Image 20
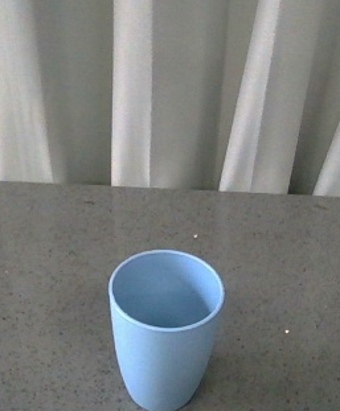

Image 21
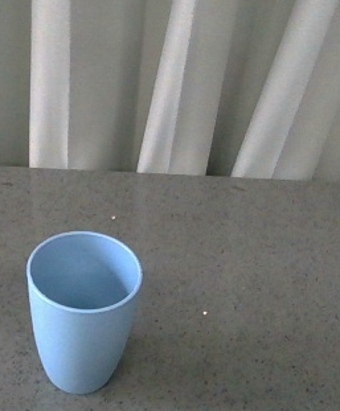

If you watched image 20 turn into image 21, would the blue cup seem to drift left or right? left
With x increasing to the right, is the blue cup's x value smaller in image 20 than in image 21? no
